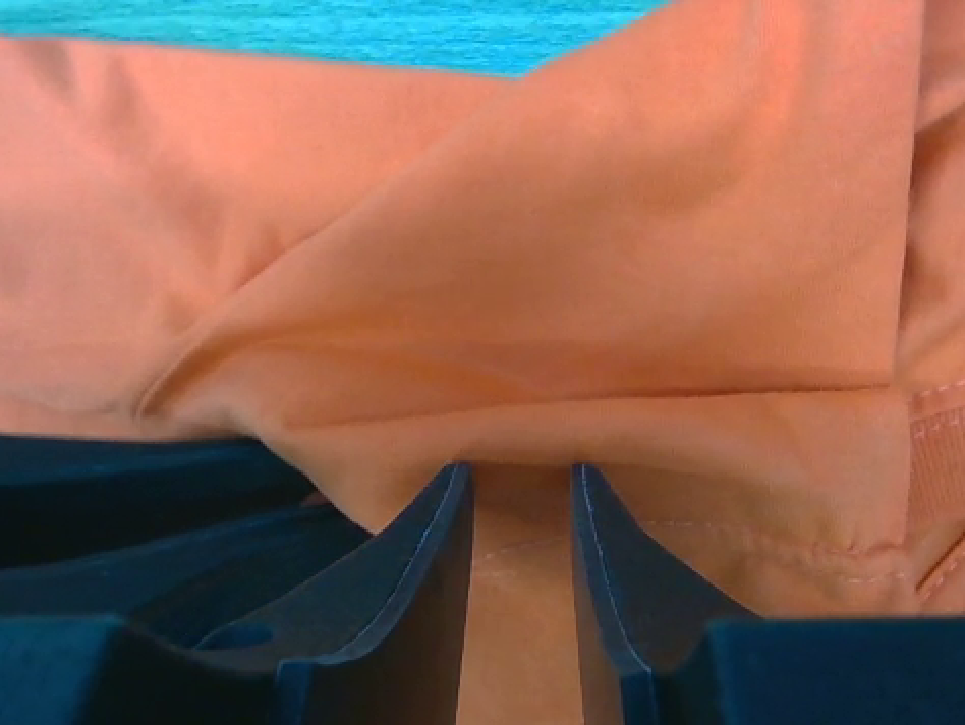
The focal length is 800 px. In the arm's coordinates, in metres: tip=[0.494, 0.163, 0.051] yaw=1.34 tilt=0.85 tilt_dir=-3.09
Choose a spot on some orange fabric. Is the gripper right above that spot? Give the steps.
Orange fabric: pixel (823, 253)
Where the gripper would land: (535, 475)
Error right in the image ≈ 0.054 m
Error up in the image ≈ 0.041 m
Image right, in the arm's axes = (cos(yaw), sin(yaw)) = (cos(1.34), sin(1.34)) = (0.229, 0.973)
Image up, in the arm's axes = (-sin(yaw), cos(yaw)) = (-0.973, 0.229)
Move = error right · image right + error up · image up = 0.054 · (0.229, 0.973) + 0.041 · (-0.973, 0.229) = (-0.028, 0.062) m
Goal = tip + move = (0.494, 0.163) + (-0.028, 0.062) = (0.466, 0.225) m
Distance to move = √((-0.028)² + 0.062²) = 0.068 m
Lined up (within 0.02 m)? 0.068 ≥ 0.02, so no
